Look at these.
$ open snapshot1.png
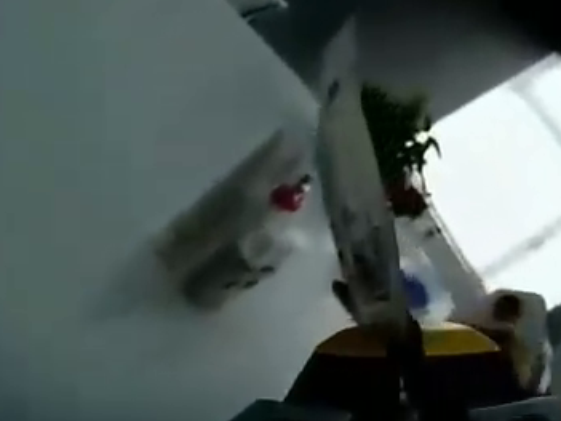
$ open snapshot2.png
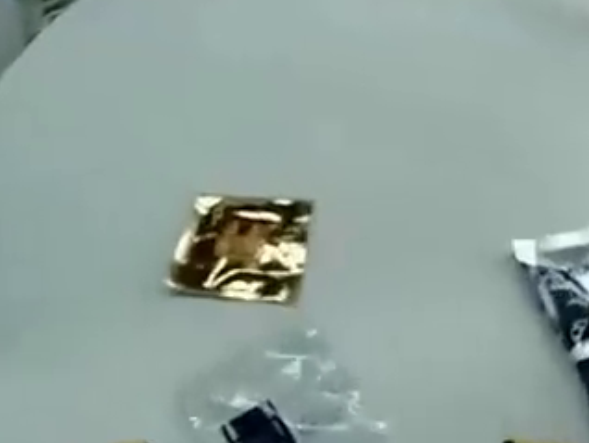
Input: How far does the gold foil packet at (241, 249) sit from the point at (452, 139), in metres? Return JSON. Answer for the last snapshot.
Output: {"estimate_m": 0.16}
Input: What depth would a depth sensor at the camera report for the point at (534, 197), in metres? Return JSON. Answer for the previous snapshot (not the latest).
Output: {"estimate_m": 1.89}
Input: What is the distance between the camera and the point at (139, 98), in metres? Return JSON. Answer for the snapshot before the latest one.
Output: {"estimate_m": 0.41}
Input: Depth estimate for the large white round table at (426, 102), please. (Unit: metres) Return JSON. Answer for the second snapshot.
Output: {"estimate_m": 0.28}
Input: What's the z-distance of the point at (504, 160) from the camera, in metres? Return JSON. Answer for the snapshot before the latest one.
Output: {"estimate_m": 2.05}
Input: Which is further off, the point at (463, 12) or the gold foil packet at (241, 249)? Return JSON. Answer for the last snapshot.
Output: {"estimate": "point at (463, 12)"}
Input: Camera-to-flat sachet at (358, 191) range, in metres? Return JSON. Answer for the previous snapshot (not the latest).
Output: {"estimate_m": 0.10}
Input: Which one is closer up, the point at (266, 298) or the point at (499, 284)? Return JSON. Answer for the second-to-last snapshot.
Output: {"estimate": "point at (266, 298)"}
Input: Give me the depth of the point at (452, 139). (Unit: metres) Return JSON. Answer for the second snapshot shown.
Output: {"estimate_m": 0.25}
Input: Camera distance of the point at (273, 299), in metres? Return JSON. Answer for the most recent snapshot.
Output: {"estimate_m": 0.17}
